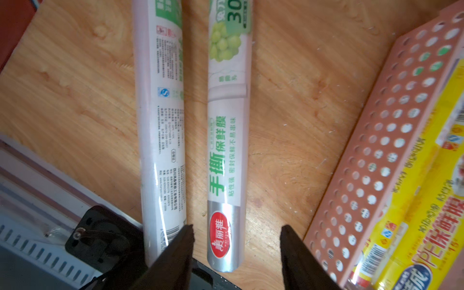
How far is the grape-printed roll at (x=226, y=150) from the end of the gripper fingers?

8.6 cm

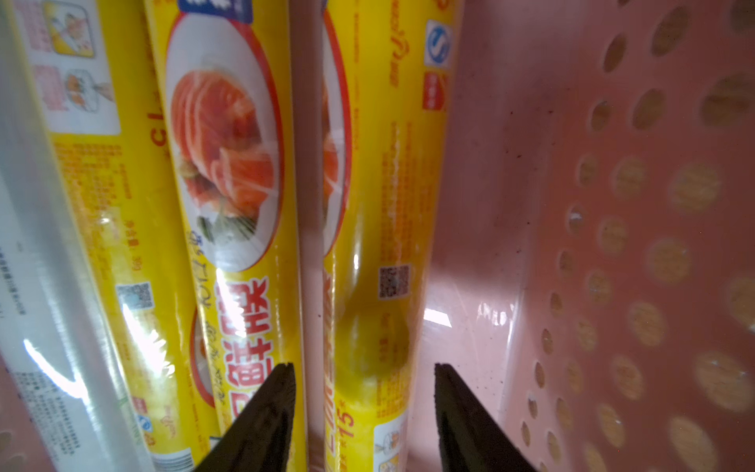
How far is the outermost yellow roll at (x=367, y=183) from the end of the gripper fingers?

6.7 cm

